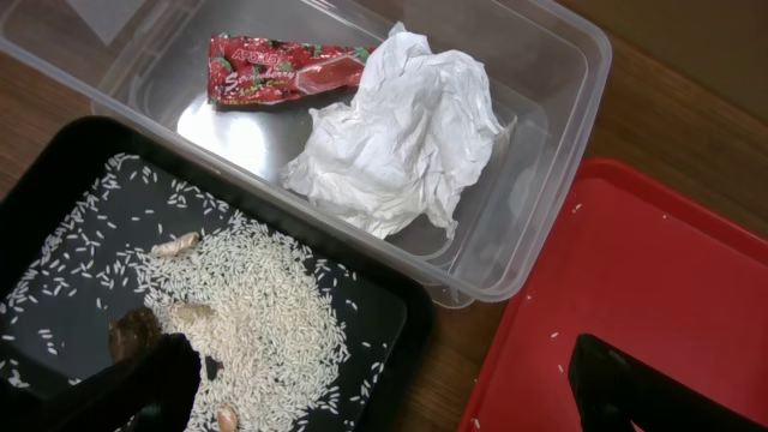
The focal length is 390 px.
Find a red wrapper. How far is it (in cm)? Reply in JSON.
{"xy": [265, 71], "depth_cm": 30.1}
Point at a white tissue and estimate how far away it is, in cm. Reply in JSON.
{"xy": [396, 154], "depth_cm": 26.7}
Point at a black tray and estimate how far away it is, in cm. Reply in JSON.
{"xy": [390, 319], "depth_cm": 28.7}
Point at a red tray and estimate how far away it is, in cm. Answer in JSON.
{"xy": [649, 280], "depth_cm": 32.0}
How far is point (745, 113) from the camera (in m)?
0.373
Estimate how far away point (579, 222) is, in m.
0.322
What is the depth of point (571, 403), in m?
0.291
